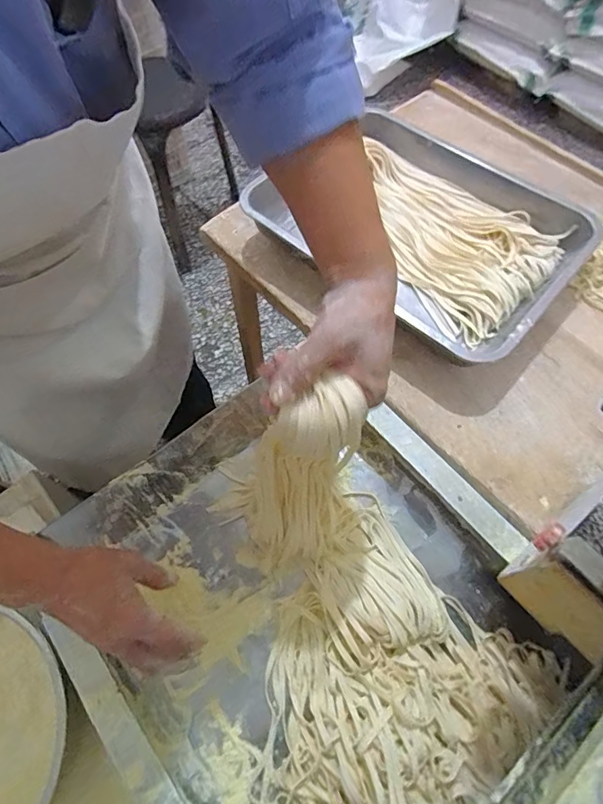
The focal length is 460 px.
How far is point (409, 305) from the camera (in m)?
0.563
